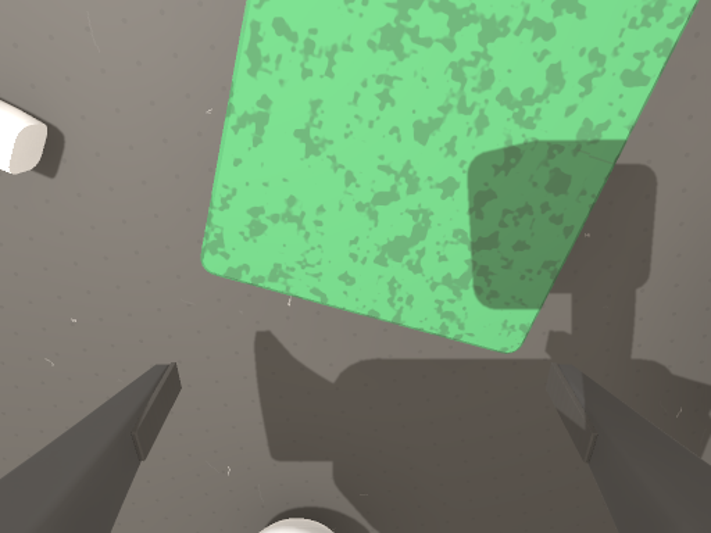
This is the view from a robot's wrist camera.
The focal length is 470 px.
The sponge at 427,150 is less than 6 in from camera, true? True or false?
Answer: true
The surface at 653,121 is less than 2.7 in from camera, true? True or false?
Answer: false
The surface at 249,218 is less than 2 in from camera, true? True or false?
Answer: false
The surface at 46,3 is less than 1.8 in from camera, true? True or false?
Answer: false
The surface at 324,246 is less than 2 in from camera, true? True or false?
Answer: false
